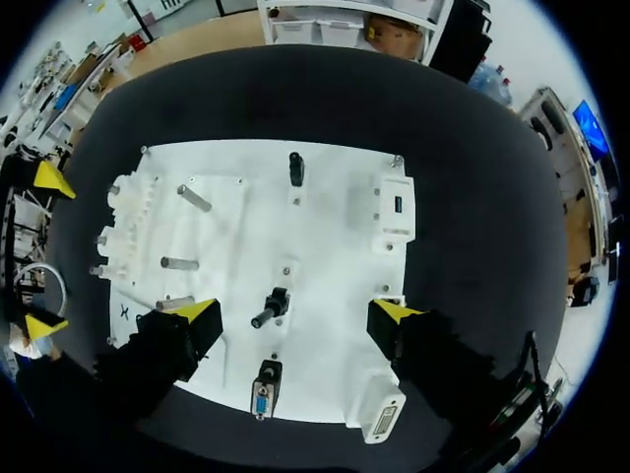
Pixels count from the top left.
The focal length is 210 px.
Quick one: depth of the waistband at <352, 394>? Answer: I don't see any waistband in this image.
Estimate, in the real 3D scene, the distance from pixel <423, 288> to the blue-faced connector at <264, 386>. Answer: Just about 143 millimeters.
How far is it from pixel <291, 283> over to pixel <324, 343>? Answer: The distance is about 53 millimeters.
